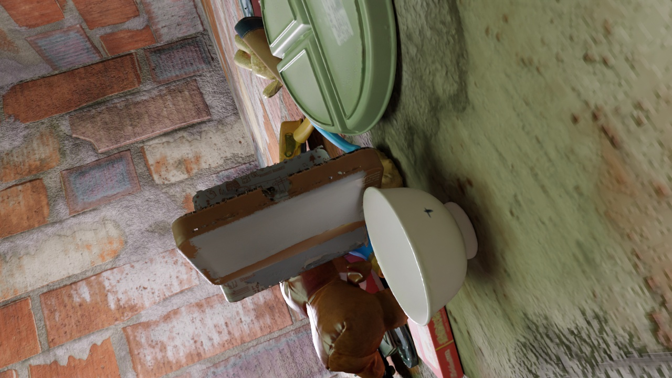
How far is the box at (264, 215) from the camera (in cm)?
50.0
